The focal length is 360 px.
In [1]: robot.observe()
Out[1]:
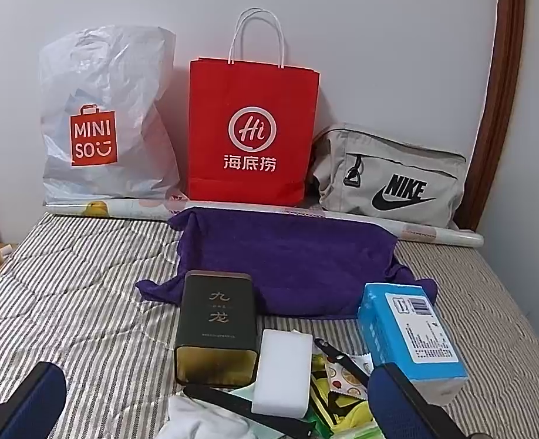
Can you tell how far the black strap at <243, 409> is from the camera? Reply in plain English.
Depth: 0.298 m.

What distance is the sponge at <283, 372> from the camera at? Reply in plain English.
It's 0.305 m away.

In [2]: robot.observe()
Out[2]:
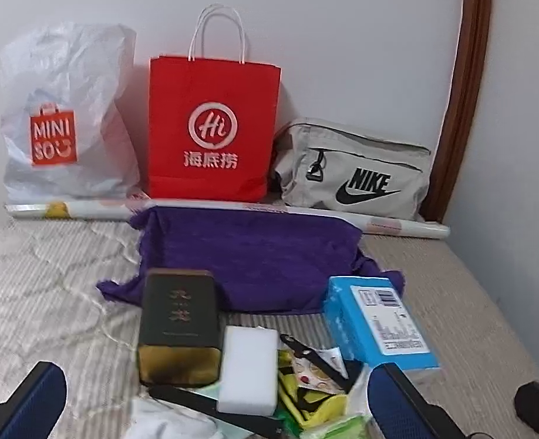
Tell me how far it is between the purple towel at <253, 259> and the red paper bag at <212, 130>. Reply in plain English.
Roughly 0.246 m in a straight line.

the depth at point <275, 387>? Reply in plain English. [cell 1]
I'd estimate 0.291 m.

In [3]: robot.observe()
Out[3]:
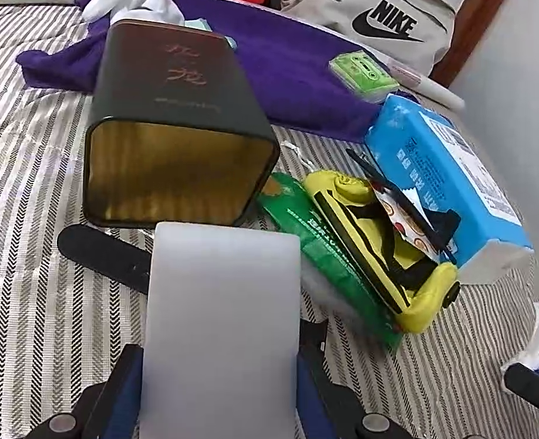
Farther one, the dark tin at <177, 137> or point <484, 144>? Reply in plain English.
Point <484, 144> lies farther out.

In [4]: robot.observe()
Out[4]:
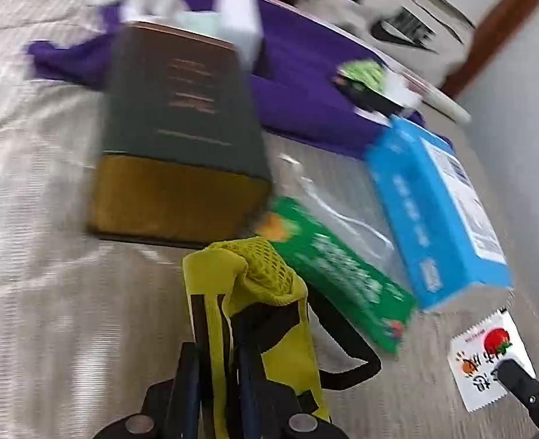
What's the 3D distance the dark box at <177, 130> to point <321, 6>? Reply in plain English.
That's roughly 0.447 m.

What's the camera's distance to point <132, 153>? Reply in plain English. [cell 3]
It's roughly 0.133 m from the lens.

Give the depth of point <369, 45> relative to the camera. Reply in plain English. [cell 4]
Maybe 0.496 m.

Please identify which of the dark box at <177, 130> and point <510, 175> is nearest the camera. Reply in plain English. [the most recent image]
I'd say the dark box at <177, 130>.

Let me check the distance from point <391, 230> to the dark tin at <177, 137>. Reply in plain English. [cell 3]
Roughly 0.132 m.

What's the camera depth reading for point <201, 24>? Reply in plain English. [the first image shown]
It's 0.639 m away.

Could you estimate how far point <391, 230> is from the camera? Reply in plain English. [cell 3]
That's 0.203 m.

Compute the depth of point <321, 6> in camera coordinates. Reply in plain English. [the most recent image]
Its depth is about 0.468 m.

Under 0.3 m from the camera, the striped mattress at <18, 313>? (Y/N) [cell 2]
N

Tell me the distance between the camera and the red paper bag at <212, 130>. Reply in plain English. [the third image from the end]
Approximately 0.626 m.

